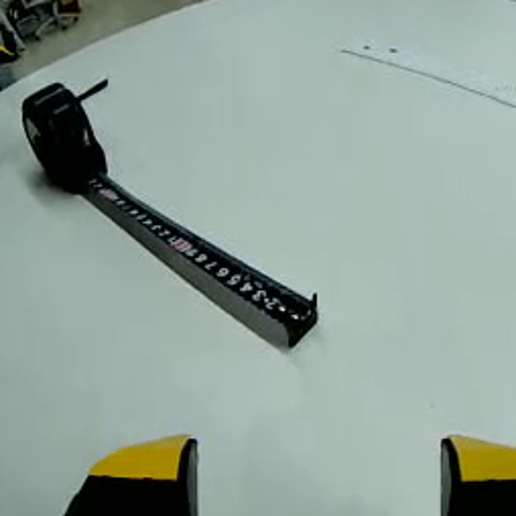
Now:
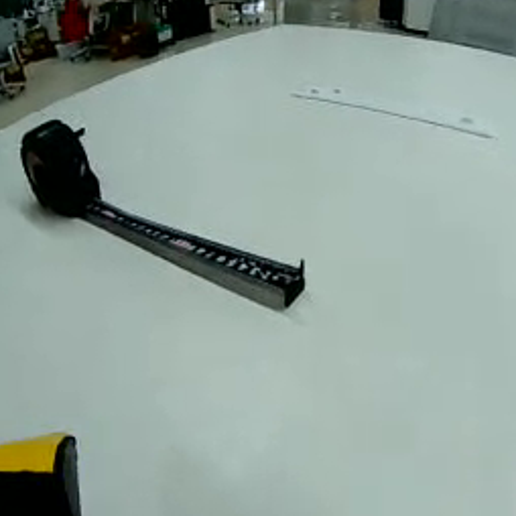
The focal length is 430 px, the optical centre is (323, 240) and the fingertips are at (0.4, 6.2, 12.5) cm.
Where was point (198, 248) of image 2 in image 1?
[199, 254]
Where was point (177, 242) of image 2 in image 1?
[178, 242]
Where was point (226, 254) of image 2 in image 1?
[230, 268]
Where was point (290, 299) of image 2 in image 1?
[295, 338]
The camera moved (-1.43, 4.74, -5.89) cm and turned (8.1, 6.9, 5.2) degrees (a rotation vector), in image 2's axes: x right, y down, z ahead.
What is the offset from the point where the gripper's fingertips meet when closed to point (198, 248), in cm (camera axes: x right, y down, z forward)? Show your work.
Match in image 1: (199, 254)
Lens distortion: small
With the camera's turn undone = (199, 254) rotated by (-8.1, -6.9, -5.2) degrees = (143, 332)
Parallax in y = 332 - 248 = 84 px
Pixels from centre = 332 - 240 = 92 px
Depth = (focal length × move down - pixels from centre × move ahead) / parallax = (430 × 4.74 - 92 × (-5.89)) / 84 = (2038.2 - (-541.88)) / 84 = 2580.08 / 84 = 30.7 cm
Right of the camera ≈ -9.2 cm
Down from the camera ≈ 0.6 cm
Offset = (right, down, depth) - fingertips = (-9.2, 0.6, 30.7) - (0.4, 6.2, 12.5) = (-9.6, -5.6, 18.2) cm
If I closed now, would that point be between the fingertips? no
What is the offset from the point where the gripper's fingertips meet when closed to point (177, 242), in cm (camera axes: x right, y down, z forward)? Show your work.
Match in image 1: (178, 242)
Lens distortion: small
With the camera's turn undone = (178, 242) rotated by (-8.1, -6.9, -5.2) degrees = (119, 321)
Parallax in y = 321 - 242 = 79 px
Pixels from centre = 321 - 240 = 81 px
Depth = (focal length × move down - pixels from centre × move ahead) / parallax = (430 × 4.74 - 81 × (-5.89)) / 79 = (2038.2 - (-477.09)) / 79 = 2515.29 / 79 = 31.8 cm
Right of the camera ≈ -11.2 cm
Down from the camera ≈ 0.2 cm
Offset = (right, down, depth) - fingertips = (-11.2, 0.2, 31.8) - (0.4, 6.2, 12.5) = (-11.6, -6.0, 19.3) cm
If I closed now, would that point be between the fingertips? no
